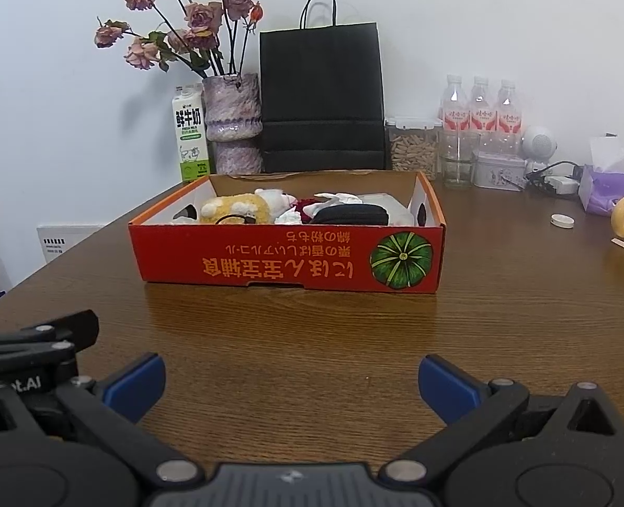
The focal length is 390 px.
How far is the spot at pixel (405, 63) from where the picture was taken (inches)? ~30.7 in.
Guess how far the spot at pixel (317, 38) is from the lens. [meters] ~0.705 m.
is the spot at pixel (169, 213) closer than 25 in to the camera Yes.
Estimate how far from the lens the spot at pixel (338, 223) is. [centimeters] ~36.6 cm.
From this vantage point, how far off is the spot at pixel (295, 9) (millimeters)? ~772 mm.
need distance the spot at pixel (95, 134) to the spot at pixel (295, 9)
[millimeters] ~696 mm.
